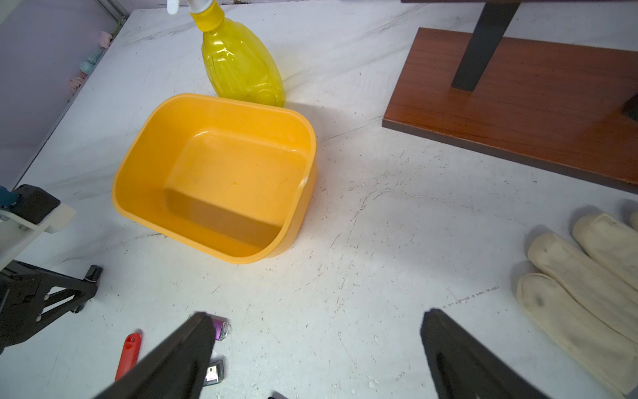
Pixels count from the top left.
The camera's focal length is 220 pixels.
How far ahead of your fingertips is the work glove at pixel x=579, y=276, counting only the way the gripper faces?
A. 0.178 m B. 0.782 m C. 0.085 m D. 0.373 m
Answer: C.
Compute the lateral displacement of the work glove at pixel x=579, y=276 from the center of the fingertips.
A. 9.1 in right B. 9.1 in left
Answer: A.
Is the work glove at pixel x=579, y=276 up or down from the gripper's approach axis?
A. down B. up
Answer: A.
